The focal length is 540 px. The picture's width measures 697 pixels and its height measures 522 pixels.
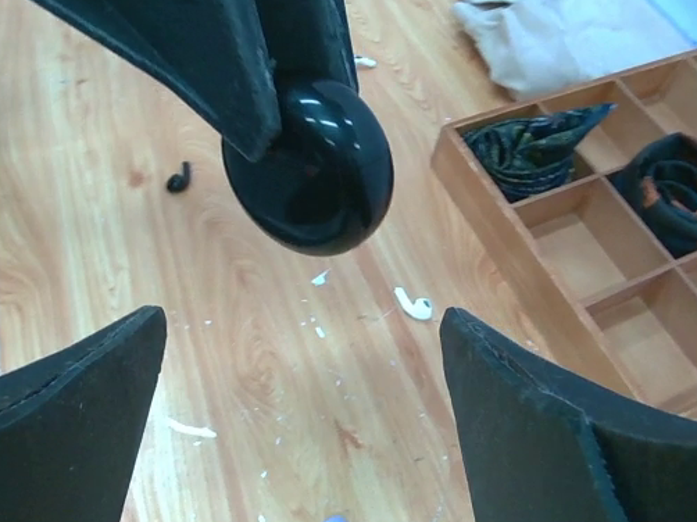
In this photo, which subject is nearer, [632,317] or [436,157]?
[632,317]

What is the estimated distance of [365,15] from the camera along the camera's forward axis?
564 mm

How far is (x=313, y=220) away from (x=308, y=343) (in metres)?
0.254

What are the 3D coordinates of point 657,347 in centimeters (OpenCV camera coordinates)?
(22.2, 6.2, 39.7)

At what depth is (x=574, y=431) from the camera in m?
0.074

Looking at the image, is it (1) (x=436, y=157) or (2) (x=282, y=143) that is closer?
(2) (x=282, y=143)

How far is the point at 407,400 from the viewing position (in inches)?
14.28

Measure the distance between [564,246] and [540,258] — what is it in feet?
0.245

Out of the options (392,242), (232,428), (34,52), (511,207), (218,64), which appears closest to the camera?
(218,64)

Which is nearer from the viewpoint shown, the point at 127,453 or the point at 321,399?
the point at 127,453

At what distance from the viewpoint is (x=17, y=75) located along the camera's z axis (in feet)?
1.559

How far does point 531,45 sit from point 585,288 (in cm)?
22.3

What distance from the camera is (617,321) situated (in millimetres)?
404

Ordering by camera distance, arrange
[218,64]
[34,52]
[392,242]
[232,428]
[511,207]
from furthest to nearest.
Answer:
[34,52]
[392,242]
[511,207]
[232,428]
[218,64]

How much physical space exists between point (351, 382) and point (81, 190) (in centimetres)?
26.1

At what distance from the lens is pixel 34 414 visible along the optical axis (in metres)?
0.081

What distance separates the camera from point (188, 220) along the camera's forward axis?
1.363 feet

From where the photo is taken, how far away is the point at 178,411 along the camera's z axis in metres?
0.343

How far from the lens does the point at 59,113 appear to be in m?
0.457

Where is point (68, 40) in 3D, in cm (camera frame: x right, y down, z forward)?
(-27.1, -21.3, 50.3)

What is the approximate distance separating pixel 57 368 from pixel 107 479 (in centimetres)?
2.9

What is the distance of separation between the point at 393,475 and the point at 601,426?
0.288m

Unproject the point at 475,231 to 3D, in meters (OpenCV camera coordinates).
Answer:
(0.100, -0.024, 0.434)
